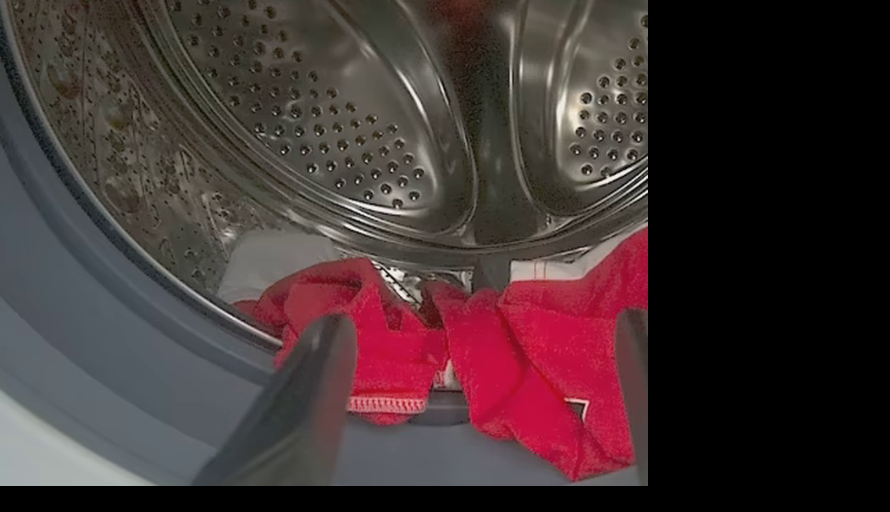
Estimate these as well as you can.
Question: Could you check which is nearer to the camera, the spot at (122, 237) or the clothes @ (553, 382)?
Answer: clothes @ (553, 382)

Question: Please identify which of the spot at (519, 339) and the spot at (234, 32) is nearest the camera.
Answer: spot at (519, 339)

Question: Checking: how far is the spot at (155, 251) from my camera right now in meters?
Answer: 0.300

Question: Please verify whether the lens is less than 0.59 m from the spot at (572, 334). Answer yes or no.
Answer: yes

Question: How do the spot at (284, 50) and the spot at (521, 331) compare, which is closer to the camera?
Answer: spot at (521, 331)

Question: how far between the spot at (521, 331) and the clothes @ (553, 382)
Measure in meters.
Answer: 0.028

